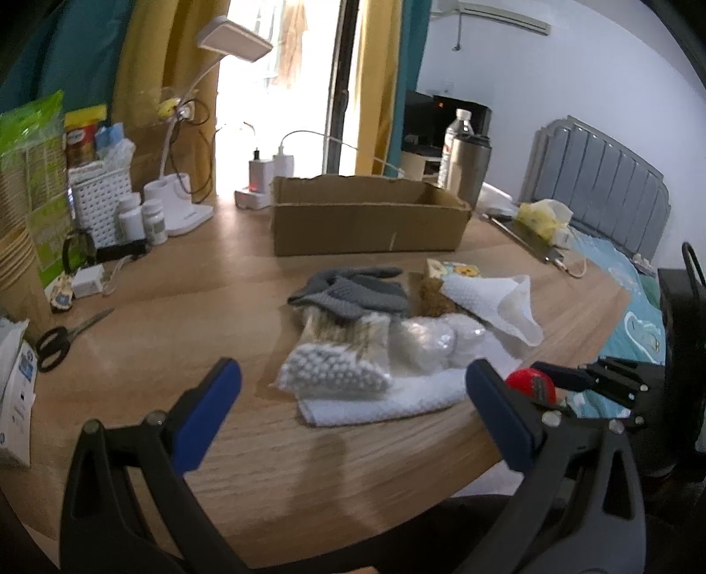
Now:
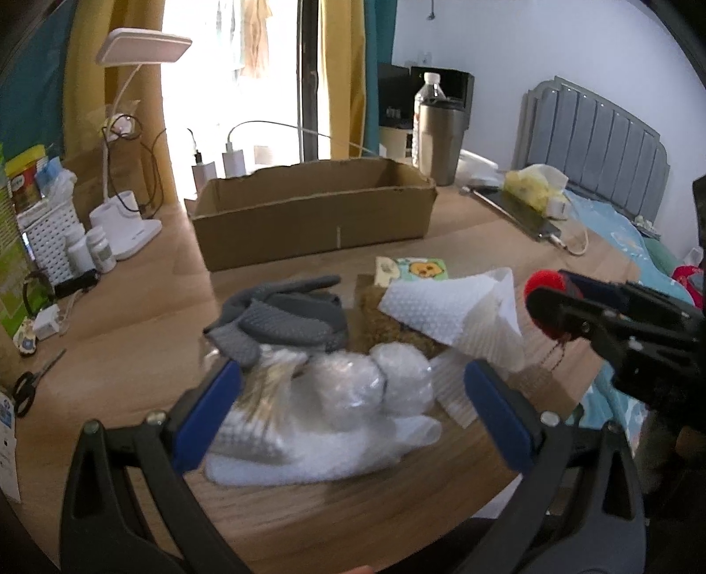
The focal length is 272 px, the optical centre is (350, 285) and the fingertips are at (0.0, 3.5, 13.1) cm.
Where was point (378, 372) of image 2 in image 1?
[452, 328]
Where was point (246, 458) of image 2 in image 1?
[346, 398]
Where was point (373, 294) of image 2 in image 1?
[432, 282]
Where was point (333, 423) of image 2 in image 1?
[418, 367]
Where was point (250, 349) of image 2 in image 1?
[354, 308]
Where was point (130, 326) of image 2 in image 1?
[195, 293]
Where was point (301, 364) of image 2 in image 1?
[388, 324]
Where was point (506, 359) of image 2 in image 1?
[529, 336]
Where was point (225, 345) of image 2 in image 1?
[330, 305]
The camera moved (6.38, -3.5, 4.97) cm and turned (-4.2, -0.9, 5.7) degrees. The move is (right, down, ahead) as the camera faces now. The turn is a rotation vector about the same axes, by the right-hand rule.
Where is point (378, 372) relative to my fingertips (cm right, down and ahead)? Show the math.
Match in image 1: (452, 328)
Lens distortion: too large to triangulate
Depth ≈ 13.7 cm
Right of the camera ≈ 1.5 cm
Down from the camera ≈ 4.6 cm
Offset = (right, down, depth) − fingertips = (1.5, 4.6, 13.7) − (0.0, 3.5, 13.1) = (1.5, 1.1, 0.6) cm
Between the fingers? maybe
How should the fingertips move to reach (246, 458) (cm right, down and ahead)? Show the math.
Match in image 1: (346, 398)
Lens distortion: too large to triangulate
Depth ≈ 11.7 cm
Right of the camera ≈ -5.6 cm
Down from the camera ≈ 9.4 cm
Offset = (right, down, depth) − fingertips = (-5.6, 9.4, 11.7) − (0.0, 3.5, 13.1) = (-5.6, 5.9, -1.4) cm
Between the fingers? no
